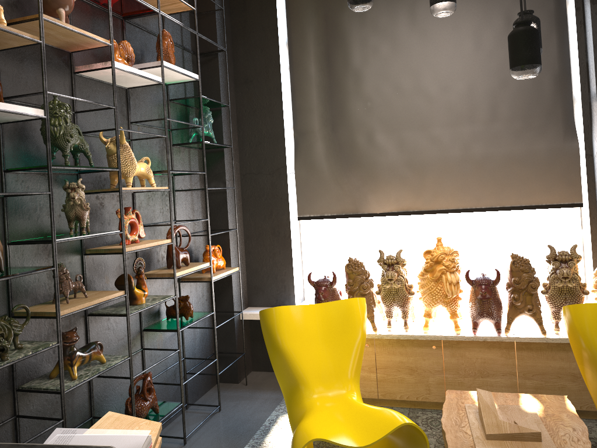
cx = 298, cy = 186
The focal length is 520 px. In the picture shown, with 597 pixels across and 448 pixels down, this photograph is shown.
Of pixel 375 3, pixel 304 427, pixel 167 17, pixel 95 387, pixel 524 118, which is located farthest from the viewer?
pixel 375 3

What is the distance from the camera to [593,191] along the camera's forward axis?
373cm

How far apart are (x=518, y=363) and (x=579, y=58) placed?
221cm

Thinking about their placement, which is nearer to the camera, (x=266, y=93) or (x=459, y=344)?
(x=459, y=344)

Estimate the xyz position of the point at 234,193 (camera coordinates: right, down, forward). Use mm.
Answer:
(-520, 55, 4198)

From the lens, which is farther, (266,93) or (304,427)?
(266,93)

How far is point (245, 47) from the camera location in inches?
178

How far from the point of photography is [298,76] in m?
4.38

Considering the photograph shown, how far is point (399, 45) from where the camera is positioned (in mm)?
4128

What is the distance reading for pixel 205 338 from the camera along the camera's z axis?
13.5ft

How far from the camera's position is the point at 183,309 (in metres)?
3.48

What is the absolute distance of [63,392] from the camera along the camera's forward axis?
2295mm

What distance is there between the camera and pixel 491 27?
3.93 metres

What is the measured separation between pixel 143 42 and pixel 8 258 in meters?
1.79

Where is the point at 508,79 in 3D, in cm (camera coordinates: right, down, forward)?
(159, -81, 390)

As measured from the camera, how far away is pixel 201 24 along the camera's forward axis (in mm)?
4313

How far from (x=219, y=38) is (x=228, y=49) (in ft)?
0.60

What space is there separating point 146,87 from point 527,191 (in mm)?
2868

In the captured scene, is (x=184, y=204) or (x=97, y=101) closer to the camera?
(x=97, y=101)

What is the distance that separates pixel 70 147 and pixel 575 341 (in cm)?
272

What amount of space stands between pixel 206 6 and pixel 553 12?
106 inches

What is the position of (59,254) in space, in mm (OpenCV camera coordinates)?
(-1245, 351, 2689)

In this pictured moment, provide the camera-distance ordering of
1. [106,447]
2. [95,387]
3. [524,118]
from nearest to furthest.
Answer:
[106,447], [95,387], [524,118]
